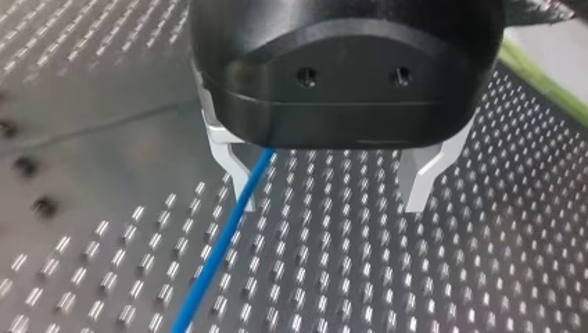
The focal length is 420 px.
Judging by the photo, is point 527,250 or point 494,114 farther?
point 494,114

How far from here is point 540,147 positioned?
42.0cm

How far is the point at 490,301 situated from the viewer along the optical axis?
0.280 m

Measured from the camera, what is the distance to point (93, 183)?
0.803ft

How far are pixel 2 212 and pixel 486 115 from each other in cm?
40.9

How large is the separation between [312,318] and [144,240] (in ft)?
0.335

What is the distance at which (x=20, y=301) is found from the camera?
19.5 cm

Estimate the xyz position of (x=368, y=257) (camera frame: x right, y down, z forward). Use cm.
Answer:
(4.5, 5.0, 27.2)

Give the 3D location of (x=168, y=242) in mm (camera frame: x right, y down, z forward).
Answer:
(-73, 35, 236)

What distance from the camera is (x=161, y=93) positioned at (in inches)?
12.10

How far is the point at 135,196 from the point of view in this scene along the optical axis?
0.248 metres

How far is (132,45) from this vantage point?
0.332m

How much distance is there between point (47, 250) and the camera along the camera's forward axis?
0.213m

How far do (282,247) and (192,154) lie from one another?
0.087 m

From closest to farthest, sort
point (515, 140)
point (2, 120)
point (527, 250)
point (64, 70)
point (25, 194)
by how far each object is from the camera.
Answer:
point (25, 194), point (2, 120), point (64, 70), point (527, 250), point (515, 140)

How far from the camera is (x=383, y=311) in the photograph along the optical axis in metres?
0.250

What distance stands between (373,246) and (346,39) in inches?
8.72

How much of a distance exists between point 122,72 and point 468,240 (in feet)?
0.920

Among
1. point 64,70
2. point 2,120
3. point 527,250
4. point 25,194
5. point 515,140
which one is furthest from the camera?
point 515,140

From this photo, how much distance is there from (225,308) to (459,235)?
0.181 metres

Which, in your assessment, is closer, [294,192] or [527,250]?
[294,192]

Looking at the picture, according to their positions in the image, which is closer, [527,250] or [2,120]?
[2,120]

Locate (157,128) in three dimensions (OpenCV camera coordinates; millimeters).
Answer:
(-96, -35, 286)
